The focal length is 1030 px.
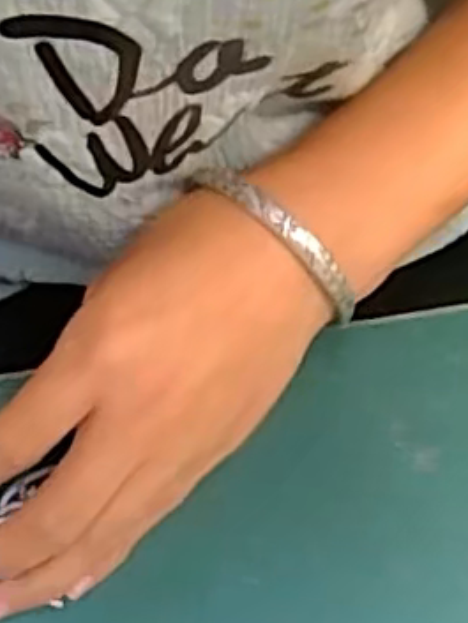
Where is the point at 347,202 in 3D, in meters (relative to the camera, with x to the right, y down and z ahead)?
(0.033, -0.031, 0.301)

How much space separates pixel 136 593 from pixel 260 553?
0.039 metres

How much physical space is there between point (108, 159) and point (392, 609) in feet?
0.510

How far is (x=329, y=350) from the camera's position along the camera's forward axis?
327 millimetres

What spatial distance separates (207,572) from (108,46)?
0.501 feet

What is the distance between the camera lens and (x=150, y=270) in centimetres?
27.6

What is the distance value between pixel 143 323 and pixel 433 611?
0.125 m

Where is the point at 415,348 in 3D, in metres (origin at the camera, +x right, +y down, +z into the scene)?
(0.058, 0.012, 0.333)

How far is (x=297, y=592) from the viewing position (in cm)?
30.1

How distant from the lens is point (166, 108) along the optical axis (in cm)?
26.5

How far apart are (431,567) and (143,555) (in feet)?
0.286

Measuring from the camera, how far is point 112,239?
322mm

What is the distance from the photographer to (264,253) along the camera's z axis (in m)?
0.291

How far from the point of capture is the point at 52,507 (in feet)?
0.885

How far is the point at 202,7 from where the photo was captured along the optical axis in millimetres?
230

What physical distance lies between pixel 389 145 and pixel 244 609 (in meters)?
0.143

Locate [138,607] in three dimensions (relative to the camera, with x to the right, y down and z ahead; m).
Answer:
(-0.028, 0.087, 0.297)

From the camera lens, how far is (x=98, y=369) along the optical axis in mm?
268
